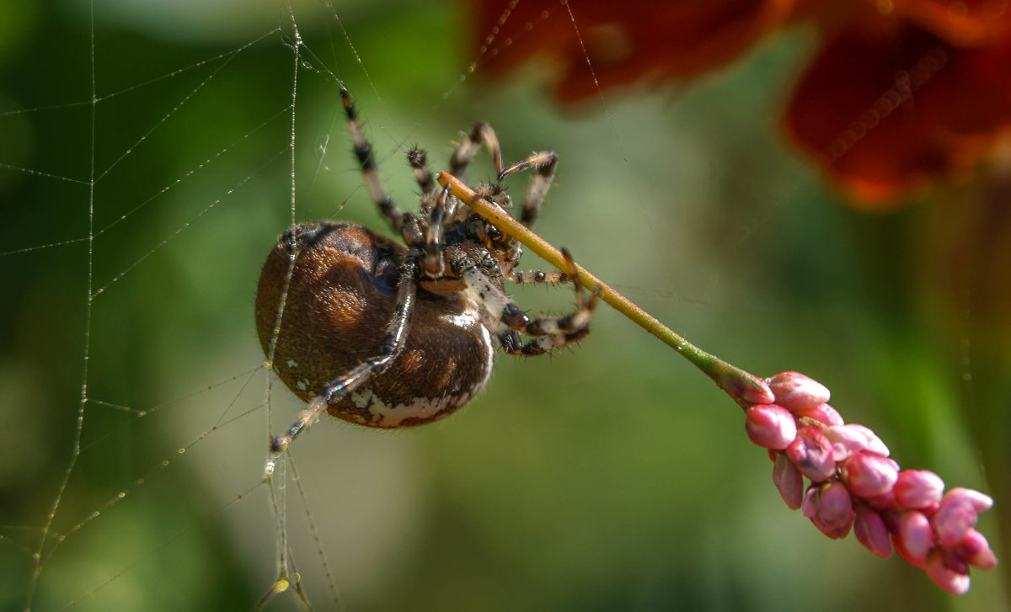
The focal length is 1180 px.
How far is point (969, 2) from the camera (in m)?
0.08
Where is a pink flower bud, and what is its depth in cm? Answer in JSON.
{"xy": [797, 391], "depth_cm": 5.6}
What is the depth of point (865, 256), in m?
0.08
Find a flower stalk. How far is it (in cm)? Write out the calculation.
Pixel: (817, 446)
Opposite edges: (441, 176), (991, 567)
Size in pixels = sqrt((991 - 441)**2 + (567 - 176)**2) = 675 px
True size ~ 3.1 cm
Distance = focal length * true size / size in pixels = 1180 * 3.1 / 675 = 5.4 cm
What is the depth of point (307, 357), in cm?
8.2
